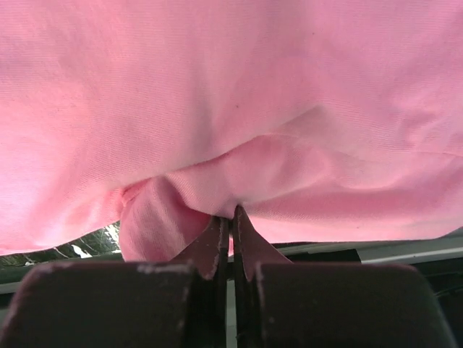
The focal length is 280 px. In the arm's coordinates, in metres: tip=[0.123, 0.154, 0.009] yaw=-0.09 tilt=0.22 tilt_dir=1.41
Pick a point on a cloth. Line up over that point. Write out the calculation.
Cloth: at (156, 115)
Where the gripper would land: (231, 214)
Offset right in the image ≈ -0.027 m
Offset up in the image ≈ 0.061 m
Image right, in the arm's axes = (cos(yaw), sin(yaw)) = (cos(-0.09), sin(-0.09)) = (0.996, -0.090)
Image up, in the arm's axes = (-sin(yaw), cos(yaw)) = (0.090, 0.996)
Move = offset right × image right + offset up × image up = -0.027 × (0.996, -0.090) + 0.061 × (0.090, 0.996) = (-0.021, 0.063) m
Target = tip + move = (0.123, 0.154) + (-0.021, 0.063) = (0.102, 0.217) m
Length of the move = √((-0.021)² + 0.063²) = 0.066 m
Lined up to begin with (within 0.02 m)? 0.066 ≥ 0.02, so no
